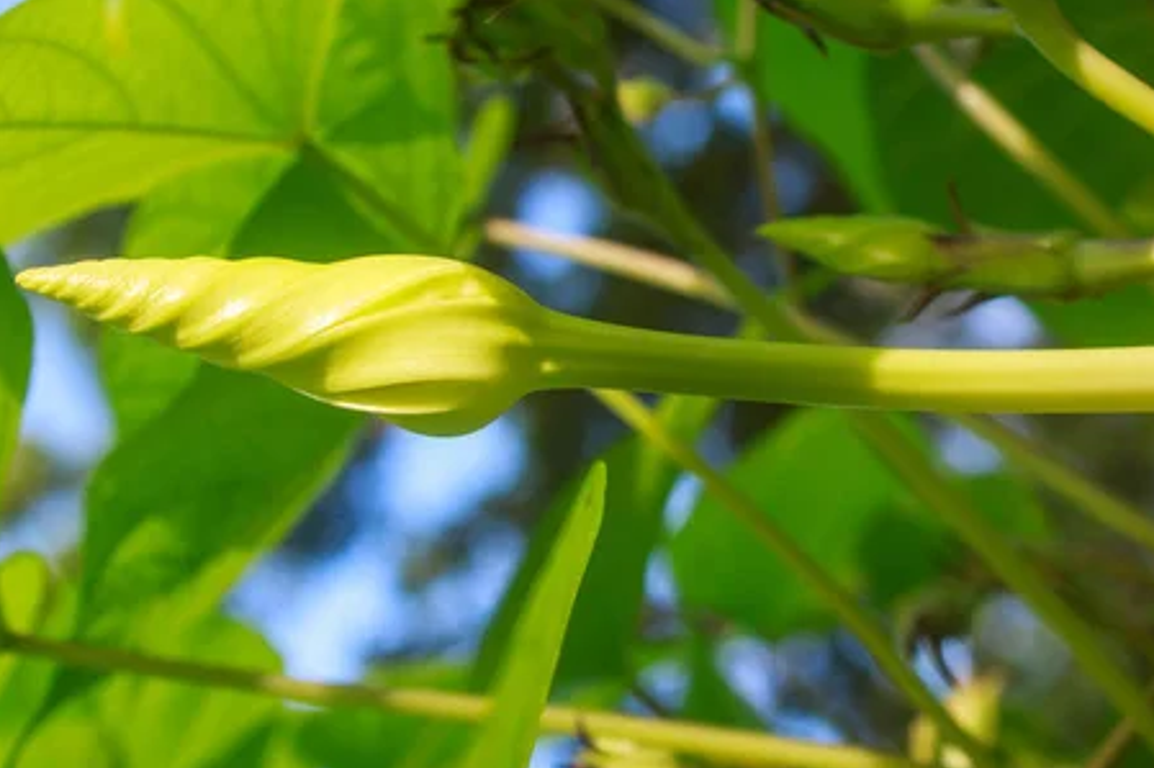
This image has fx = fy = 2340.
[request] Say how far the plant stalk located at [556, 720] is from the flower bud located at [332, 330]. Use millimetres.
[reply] Roughly 93 millimetres
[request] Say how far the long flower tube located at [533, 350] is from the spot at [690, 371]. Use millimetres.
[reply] Roughly 15 millimetres
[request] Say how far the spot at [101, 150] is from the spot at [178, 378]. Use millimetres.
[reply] Roughly 33 millimetres
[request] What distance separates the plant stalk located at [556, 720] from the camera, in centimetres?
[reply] Roughly 28.5 centimetres
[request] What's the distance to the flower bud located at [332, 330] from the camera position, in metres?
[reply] Roughly 0.206 metres
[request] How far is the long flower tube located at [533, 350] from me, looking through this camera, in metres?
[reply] Roughly 0.213 metres
